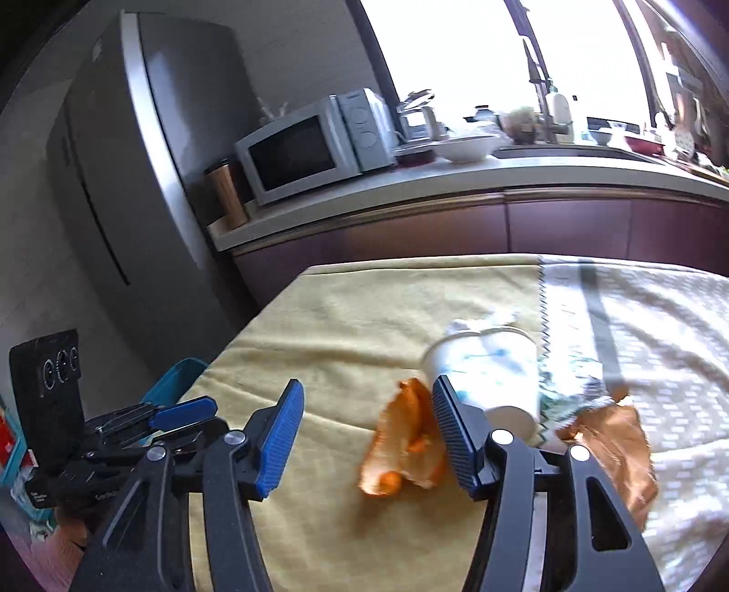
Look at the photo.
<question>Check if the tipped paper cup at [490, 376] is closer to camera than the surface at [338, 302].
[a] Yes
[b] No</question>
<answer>a</answer>
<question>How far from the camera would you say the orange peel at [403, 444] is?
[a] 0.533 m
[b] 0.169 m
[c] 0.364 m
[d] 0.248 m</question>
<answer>b</answer>
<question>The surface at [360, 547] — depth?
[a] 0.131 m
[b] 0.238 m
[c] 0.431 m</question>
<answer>a</answer>
